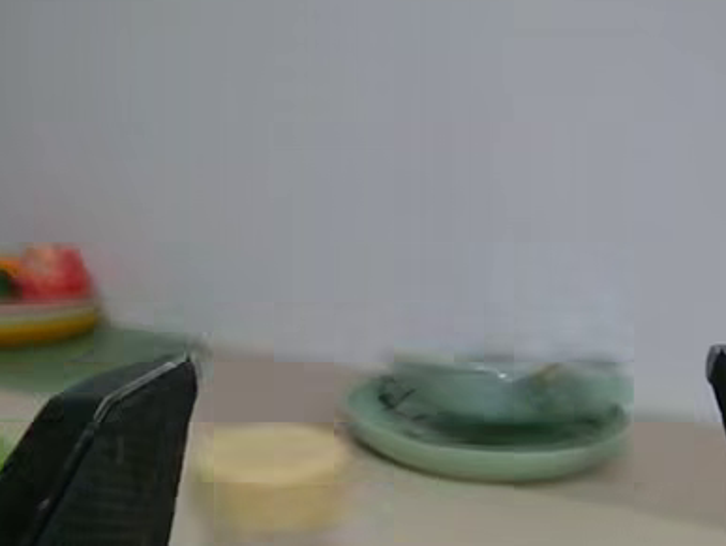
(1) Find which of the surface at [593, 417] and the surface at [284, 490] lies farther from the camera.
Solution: the surface at [593, 417]
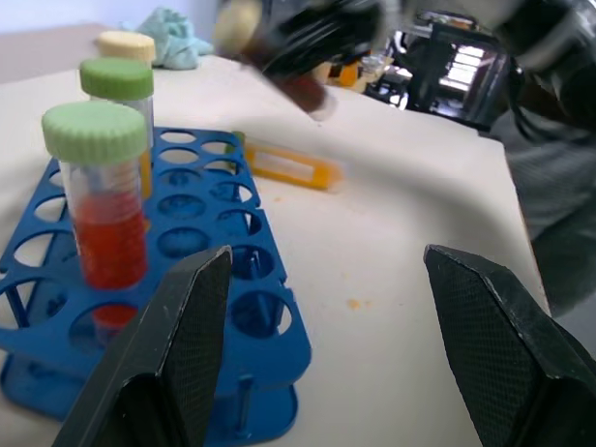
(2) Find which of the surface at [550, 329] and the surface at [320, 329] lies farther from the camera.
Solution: the surface at [320, 329]
